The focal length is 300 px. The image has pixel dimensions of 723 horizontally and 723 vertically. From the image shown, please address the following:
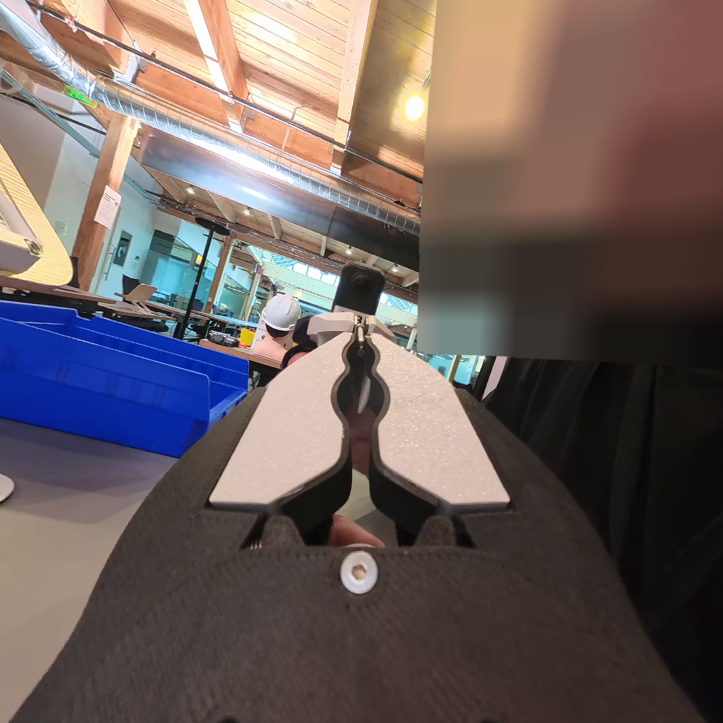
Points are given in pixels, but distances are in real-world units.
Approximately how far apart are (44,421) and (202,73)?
4.738m

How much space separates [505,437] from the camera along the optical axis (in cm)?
7.8

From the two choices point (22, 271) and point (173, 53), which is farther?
point (173, 53)

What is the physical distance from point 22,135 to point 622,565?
7.494 m

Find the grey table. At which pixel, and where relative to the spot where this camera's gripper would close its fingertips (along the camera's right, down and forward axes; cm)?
(58, 528), offset (-20.6, 12.4, 6.4)

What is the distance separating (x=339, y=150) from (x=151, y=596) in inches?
164.22

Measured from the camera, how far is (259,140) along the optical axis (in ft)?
11.614

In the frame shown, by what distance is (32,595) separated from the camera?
6.40 inches

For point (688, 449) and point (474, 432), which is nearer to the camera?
point (474, 432)

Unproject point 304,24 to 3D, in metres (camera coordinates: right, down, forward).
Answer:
(-0.476, -2.830, 2.546)

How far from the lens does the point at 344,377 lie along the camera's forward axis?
99 mm

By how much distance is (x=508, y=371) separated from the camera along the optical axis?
1.316ft

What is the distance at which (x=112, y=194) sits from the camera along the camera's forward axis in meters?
3.604

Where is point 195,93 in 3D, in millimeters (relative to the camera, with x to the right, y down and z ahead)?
(-1939, -3127, 3545)

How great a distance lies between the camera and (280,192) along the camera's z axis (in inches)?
162.18

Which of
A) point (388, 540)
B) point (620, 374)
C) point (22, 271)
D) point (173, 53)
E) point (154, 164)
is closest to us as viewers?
point (22, 271)

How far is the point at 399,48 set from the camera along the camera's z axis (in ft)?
8.134

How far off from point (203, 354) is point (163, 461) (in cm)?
23.2
